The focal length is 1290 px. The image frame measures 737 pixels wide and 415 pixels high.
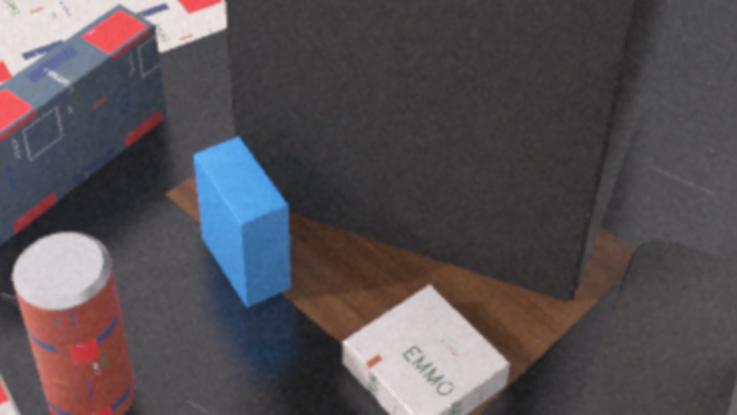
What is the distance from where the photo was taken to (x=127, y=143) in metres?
0.97

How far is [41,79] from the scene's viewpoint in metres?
0.88

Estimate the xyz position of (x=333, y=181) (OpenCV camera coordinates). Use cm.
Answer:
(-2.4, -1.8, 88.9)

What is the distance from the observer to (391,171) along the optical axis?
857 millimetres

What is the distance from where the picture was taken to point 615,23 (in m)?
0.69

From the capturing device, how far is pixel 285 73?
2.715 feet

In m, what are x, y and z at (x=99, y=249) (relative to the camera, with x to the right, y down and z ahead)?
(-0.151, 0.023, 0.740)

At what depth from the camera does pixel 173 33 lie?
197.4 centimetres

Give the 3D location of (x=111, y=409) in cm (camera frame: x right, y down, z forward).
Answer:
(-15.6, 12.2, 80.8)

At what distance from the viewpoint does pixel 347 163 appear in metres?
0.87

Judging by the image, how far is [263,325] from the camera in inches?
34.33

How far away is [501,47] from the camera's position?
73.9cm
